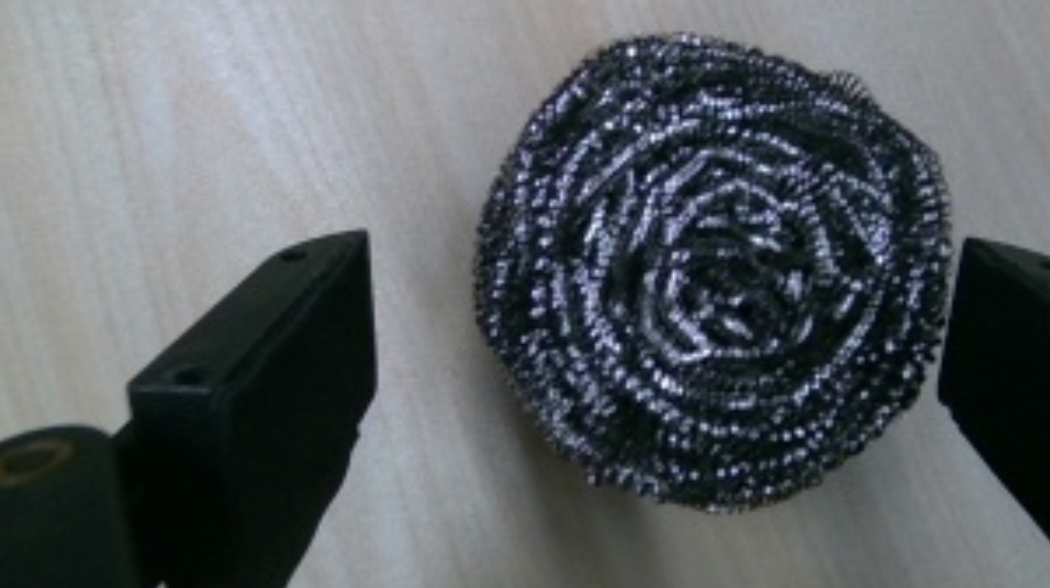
width of the steel wool scourer located at (715,271): 58 mm
